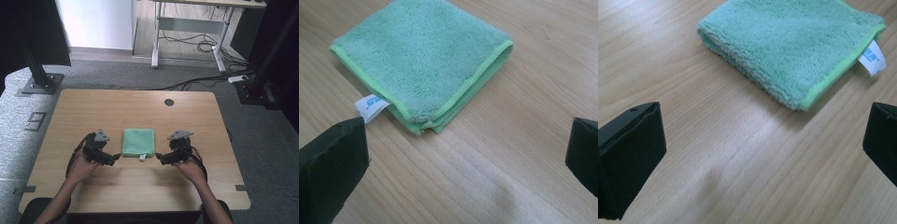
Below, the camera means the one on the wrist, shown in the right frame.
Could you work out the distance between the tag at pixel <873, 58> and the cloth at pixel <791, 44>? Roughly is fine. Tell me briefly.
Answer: About 67 mm.
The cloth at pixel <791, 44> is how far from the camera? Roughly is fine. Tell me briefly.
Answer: 171 mm or so.
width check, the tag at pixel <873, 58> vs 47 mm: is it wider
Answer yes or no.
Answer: No.
